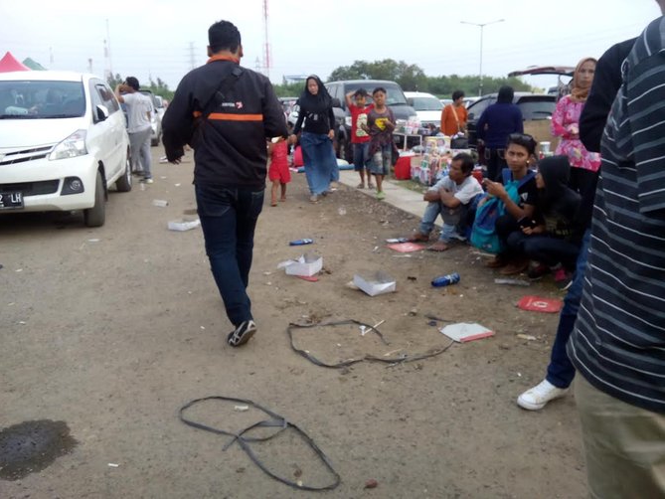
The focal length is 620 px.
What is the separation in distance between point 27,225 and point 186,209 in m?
2.17

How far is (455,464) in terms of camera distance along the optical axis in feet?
9.29

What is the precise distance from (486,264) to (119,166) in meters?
6.13

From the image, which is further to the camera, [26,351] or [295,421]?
[26,351]

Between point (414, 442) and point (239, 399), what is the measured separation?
102 centimetres

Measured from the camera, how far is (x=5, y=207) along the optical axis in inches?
269

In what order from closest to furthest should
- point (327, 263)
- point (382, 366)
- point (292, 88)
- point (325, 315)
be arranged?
point (382, 366), point (325, 315), point (327, 263), point (292, 88)

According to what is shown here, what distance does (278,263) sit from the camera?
6.07m

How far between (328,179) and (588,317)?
8329 mm

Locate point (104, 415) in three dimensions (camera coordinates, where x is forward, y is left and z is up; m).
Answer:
(3.30, 1.22, -0.88)

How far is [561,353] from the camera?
319 cm

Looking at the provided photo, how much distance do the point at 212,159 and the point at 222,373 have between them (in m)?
1.35

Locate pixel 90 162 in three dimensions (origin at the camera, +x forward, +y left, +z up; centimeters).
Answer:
(727, 284, 102)

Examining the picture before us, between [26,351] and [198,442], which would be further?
[26,351]

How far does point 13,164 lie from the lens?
267 inches

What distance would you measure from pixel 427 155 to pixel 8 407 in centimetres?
813

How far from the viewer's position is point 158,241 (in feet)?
23.3

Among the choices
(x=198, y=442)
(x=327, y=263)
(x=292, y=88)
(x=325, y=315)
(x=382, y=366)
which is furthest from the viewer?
(x=292, y=88)

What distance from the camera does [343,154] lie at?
14086 millimetres

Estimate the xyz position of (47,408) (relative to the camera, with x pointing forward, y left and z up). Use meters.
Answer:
(3.38, 1.56, -0.87)

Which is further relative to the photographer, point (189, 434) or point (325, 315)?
point (325, 315)

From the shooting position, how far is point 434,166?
33.4ft

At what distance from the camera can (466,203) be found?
6.24 m
